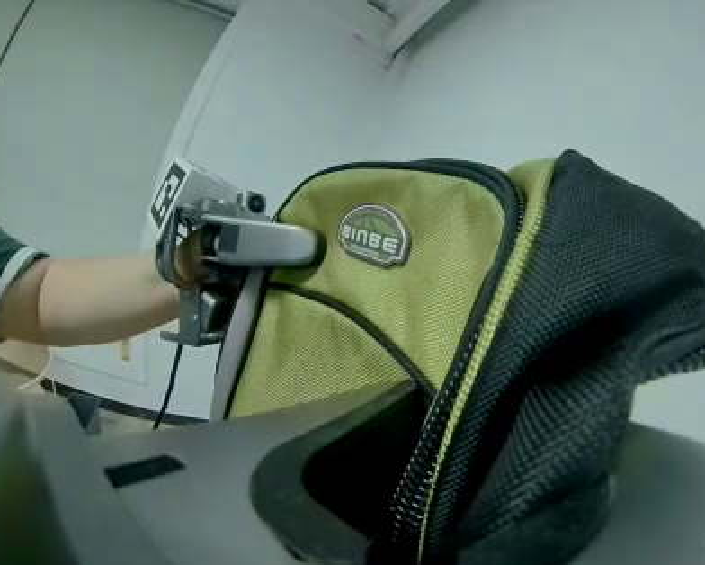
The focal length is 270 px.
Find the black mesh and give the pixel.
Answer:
(601, 322)

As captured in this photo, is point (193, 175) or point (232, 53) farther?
point (232, 53)

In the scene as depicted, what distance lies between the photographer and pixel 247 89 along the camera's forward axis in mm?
1131

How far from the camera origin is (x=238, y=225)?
192 millimetres

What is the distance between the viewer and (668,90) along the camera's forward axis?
5.20 inches

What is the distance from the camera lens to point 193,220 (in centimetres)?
22.1

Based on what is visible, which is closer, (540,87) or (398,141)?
(540,87)

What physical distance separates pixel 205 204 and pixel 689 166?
0.509 m

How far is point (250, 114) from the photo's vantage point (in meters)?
1.159

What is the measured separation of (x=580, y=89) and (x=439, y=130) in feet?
1.229

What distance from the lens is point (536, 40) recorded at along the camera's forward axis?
0.292 metres

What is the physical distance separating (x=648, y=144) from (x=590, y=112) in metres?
0.105

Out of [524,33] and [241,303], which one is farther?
[524,33]

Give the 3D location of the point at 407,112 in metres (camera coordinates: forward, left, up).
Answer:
(0.722, -0.140, 0.514)

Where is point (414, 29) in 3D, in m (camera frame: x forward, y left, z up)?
(0.655, -0.140, 0.813)

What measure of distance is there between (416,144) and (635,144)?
57.4 centimetres

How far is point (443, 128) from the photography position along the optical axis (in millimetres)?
579

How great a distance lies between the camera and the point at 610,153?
9.16 inches
